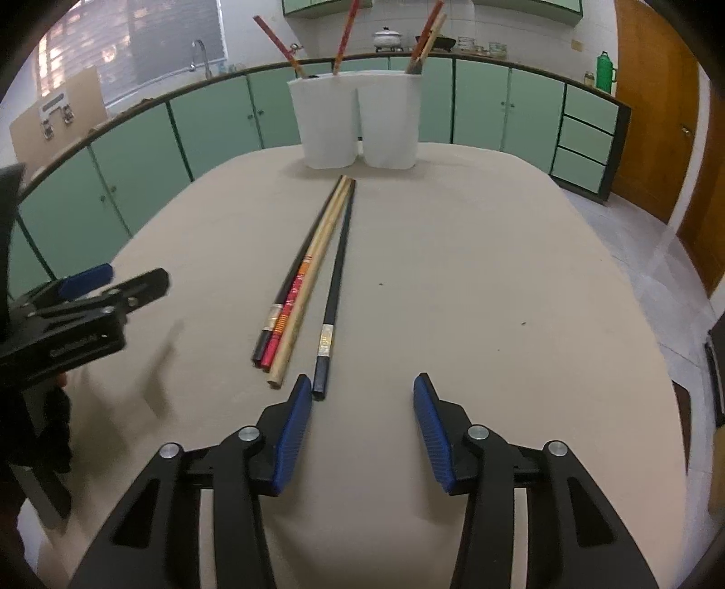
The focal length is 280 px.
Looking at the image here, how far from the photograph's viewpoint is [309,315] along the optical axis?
163mm

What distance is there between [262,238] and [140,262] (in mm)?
158

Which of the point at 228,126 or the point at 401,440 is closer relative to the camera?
the point at 401,440

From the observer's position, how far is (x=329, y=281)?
0.594ft

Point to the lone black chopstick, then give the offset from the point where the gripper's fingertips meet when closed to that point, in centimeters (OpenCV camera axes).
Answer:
[334,290], offset (-1.8, -4.7, 4.1)

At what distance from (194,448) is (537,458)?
0.15m

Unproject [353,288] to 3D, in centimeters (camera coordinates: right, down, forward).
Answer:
(-0.6, -1.2, 17.5)

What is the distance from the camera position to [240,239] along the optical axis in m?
0.23

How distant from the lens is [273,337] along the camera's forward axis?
5.85 inches

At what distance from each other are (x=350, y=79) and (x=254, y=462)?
32.3 cm

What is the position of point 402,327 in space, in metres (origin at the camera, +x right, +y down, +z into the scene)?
(0.022, 0.011, 0.152)

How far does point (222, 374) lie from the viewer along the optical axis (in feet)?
0.46

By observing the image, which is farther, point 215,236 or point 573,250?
point 215,236

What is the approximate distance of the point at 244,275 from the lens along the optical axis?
19.3cm

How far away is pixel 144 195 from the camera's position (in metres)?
0.93

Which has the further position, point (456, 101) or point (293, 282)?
point (456, 101)

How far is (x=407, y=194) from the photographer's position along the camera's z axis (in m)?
0.26

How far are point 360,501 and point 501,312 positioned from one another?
128mm
